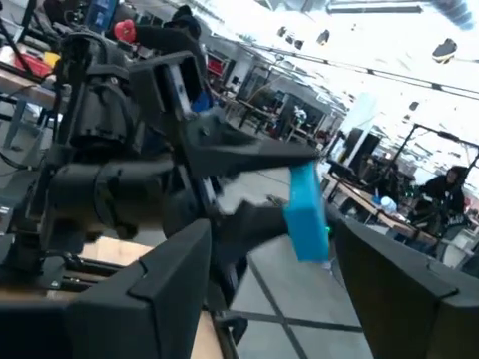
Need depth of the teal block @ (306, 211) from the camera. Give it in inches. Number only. 6.1
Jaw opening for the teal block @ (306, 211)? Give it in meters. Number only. 0.019
